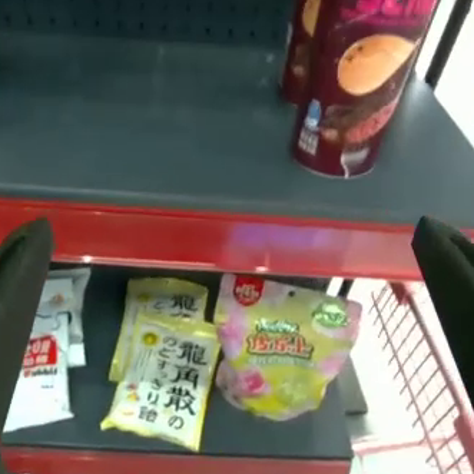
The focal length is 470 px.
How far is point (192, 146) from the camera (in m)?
0.363
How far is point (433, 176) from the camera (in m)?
0.352
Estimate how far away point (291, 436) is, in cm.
63.0
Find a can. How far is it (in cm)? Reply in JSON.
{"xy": [373, 22], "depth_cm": 27.2}
